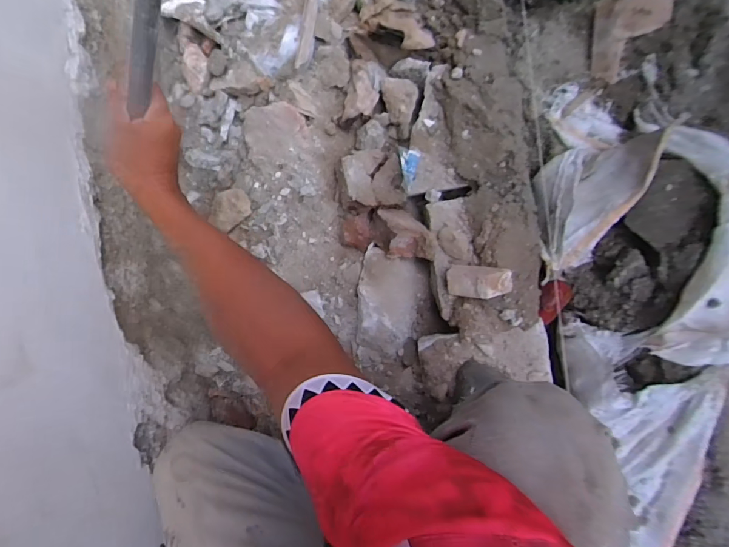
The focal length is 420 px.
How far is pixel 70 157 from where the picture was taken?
1.686 ft

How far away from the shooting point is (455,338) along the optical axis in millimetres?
647

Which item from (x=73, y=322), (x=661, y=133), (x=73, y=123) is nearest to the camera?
(x=73, y=322)

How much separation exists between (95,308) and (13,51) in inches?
11.63

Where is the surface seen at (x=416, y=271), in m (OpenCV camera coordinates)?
(0.090, -0.004, 0.721)

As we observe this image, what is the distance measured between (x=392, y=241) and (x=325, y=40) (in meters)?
0.35

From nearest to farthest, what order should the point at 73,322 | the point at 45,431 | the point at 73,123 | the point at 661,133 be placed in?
the point at 45,431 < the point at 73,322 < the point at 73,123 < the point at 661,133

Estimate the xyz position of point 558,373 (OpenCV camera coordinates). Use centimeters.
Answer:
(29.7, 15.4, 63.7)

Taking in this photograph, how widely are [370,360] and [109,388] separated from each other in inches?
14.63

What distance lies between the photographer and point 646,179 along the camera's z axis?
23.04 inches

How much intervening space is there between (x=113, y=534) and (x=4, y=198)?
399 mm

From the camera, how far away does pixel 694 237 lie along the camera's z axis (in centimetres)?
56.3

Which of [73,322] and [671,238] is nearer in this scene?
[73,322]

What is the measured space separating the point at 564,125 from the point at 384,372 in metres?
0.52

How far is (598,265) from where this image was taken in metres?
0.66

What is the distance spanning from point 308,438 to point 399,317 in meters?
0.41

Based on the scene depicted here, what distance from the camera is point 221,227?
2.295 feet

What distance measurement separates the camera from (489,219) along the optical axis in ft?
2.05

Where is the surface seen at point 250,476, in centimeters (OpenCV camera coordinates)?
(-13.9, 24.9, 50.8)

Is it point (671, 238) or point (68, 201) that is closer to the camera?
point (68, 201)

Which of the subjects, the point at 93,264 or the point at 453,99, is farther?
the point at 453,99

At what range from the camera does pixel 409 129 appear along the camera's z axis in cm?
68.1

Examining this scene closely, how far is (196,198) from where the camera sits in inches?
28.41
